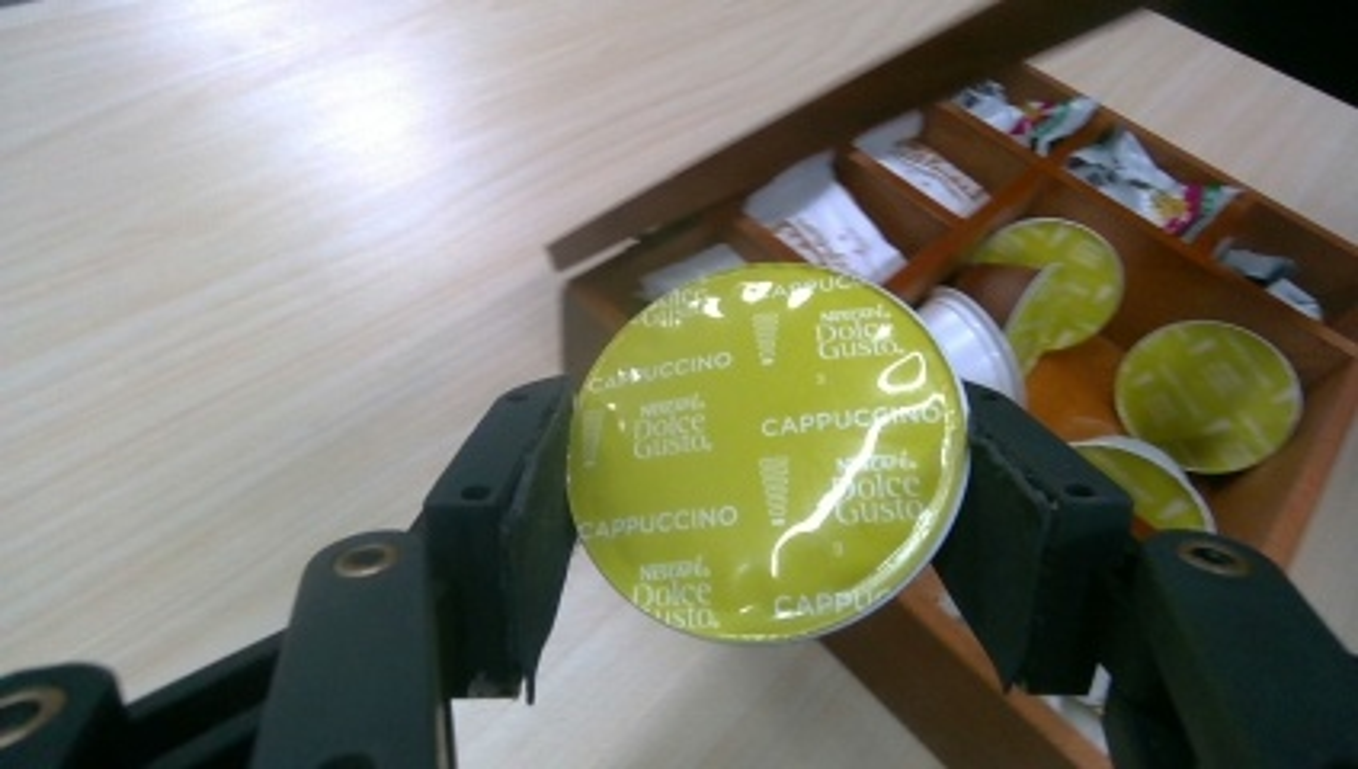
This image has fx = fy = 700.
the yellow-green Dolce Gusto cappuccino capsule grip opening: 4.7 cm
